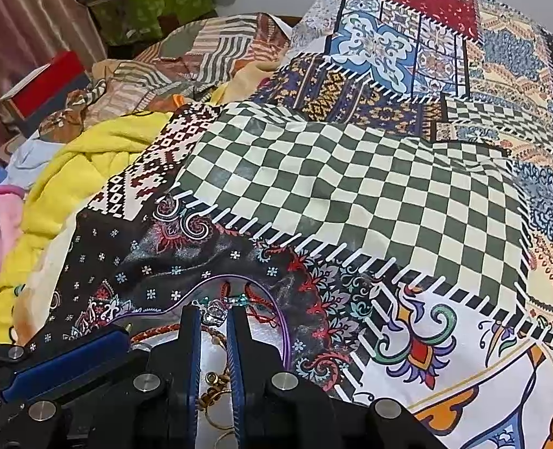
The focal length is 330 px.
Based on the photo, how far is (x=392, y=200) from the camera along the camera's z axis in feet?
0.651

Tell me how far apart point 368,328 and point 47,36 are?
174.8 cm

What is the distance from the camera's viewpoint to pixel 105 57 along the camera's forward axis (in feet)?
4.482

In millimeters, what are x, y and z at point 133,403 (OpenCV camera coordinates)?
(-31, 41, 64)

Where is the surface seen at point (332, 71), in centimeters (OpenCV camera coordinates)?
(8.0, -19.7, 39.9)

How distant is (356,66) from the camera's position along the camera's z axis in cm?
39.5

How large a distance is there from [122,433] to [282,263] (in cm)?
14.9

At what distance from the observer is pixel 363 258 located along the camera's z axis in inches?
7.14

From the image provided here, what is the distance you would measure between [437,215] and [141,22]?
4.811 feet

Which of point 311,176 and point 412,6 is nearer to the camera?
point 311,176

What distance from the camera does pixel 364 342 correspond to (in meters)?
0.167

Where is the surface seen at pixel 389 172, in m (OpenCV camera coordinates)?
(0.078, -0.035, 0.217)

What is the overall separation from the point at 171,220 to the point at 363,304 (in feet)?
0.420

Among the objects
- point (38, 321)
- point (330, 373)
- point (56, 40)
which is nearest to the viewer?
point (330, 373)

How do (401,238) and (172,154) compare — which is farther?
(172,154)

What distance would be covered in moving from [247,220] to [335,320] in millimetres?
84

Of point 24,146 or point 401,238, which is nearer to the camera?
point 401,238

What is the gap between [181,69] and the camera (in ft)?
2.645

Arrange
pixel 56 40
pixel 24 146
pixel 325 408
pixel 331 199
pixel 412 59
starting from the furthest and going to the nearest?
pixel 56 40 > pixel 24 146 > pixel 412 59 > pixel 331 199 > pixel 325 408

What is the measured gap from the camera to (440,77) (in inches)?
16.13

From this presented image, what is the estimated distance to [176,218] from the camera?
8.19 inches

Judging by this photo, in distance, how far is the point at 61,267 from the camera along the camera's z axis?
0.789 feet
